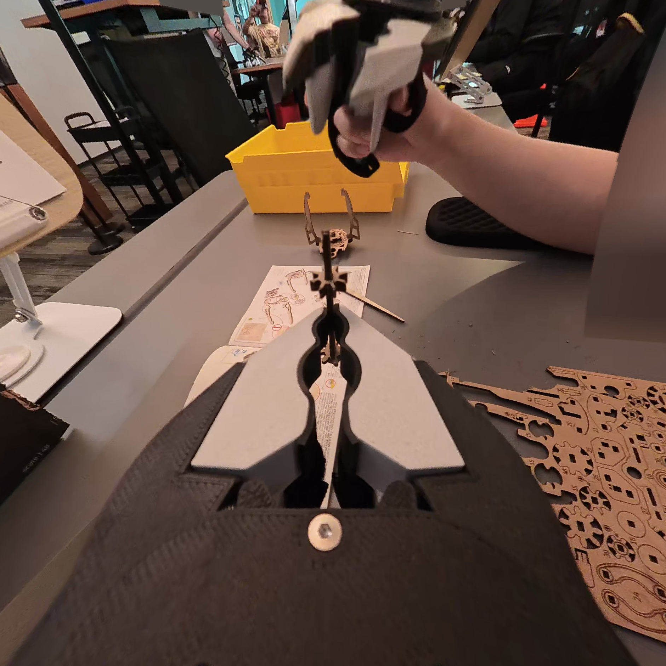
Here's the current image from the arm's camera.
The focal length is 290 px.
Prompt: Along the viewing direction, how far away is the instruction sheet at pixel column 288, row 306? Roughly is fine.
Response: Approx. 14 inches.

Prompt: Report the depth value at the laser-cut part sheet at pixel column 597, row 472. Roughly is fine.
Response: Approx. 7 inches.

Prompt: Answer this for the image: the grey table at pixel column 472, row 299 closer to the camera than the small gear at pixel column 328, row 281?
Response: No.

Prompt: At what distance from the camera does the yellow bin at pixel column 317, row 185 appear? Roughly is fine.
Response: Approx. 19 inches.

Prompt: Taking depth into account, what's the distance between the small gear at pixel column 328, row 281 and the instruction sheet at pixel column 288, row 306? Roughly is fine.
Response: Approx. 10 inches.

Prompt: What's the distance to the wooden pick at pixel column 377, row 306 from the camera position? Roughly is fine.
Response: Approx. 13 inches.

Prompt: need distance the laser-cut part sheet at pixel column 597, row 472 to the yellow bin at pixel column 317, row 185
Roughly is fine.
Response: Approx. 19 inches.

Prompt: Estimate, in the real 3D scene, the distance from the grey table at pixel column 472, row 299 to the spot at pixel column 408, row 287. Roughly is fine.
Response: Approx. 3 inches.

